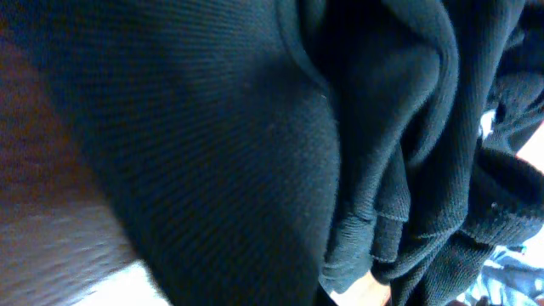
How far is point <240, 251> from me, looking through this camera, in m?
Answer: 0.06 m
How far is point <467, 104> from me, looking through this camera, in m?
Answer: 0.08 m
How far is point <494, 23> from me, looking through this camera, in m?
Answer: 0.07 m
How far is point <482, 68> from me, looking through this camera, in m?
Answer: 0.08 m
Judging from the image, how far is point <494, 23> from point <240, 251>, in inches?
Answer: 3 in
